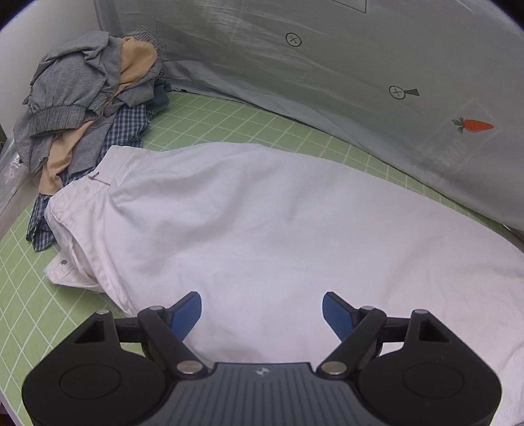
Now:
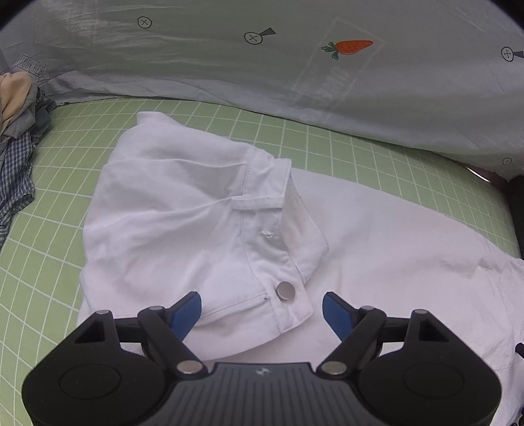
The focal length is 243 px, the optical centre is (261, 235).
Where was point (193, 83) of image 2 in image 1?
[328, 115]
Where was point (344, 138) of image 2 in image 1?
[450, 205]
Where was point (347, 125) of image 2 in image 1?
[455, 194]
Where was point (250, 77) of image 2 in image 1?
[384, 126]
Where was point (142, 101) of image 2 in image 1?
[273, 116]
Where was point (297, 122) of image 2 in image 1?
[415, 181]
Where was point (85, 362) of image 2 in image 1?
on the gripper
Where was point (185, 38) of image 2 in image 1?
[333, 70]
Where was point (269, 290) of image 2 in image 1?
hidden
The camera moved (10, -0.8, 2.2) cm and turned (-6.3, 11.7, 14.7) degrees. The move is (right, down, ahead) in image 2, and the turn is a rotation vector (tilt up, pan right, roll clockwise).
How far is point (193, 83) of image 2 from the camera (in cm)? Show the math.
Match in image 1: (328, 115)
Lens distortion: too large to triangulate
Estimated depth ≈ 36.0 cm
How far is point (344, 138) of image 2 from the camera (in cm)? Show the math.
Match in image 1: (450, 205)
Lens distortion: too large to triangulate
Estimated depth ≈ 36.4 cm
